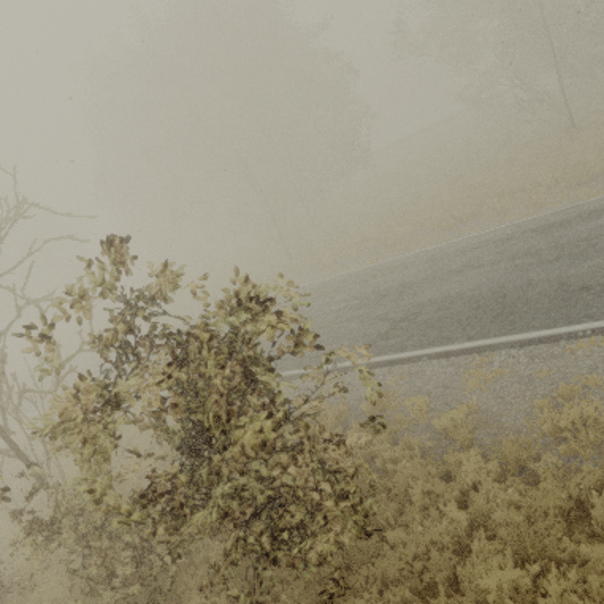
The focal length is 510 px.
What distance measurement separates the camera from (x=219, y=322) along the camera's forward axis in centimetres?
505

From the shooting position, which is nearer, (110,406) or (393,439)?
(110,406)

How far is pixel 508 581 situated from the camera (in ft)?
18.5

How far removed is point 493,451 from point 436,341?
159 inches

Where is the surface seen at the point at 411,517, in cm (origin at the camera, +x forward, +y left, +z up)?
(727, -160, -317)

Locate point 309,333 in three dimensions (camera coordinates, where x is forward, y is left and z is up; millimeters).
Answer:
(5425, -78, -355)

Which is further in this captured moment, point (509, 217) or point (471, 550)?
point (509, 217)

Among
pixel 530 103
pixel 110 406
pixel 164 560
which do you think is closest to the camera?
pixel 110 406

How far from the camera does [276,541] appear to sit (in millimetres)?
5735

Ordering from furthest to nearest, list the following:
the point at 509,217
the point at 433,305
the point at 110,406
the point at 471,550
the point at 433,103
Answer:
1. the point at 433,103
2. the point at 509,217
3. the point at 433,305
4. the point at 471,550
5. the point at 110,406

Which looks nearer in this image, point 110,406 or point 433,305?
point 110,406

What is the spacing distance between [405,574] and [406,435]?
3.36 m

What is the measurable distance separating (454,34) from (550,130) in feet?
44.3

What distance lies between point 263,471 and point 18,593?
28.9 feet

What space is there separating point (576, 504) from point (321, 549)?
364cm

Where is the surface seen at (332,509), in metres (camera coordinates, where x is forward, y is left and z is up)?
(5.76, -0.34, -2.43)

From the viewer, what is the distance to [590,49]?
94.5ft

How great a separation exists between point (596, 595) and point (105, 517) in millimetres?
6447

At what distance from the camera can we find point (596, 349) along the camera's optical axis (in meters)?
9.19
